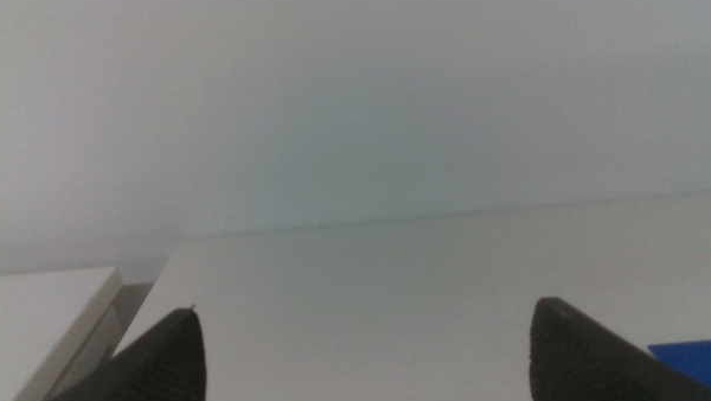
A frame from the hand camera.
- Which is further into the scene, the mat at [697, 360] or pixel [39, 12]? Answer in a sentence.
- Pixel [39, 12] is further away.
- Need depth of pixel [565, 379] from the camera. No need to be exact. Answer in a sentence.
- The camera is 101mm from pixel [565, 379].
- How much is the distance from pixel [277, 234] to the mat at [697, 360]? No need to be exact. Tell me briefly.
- ~444mm
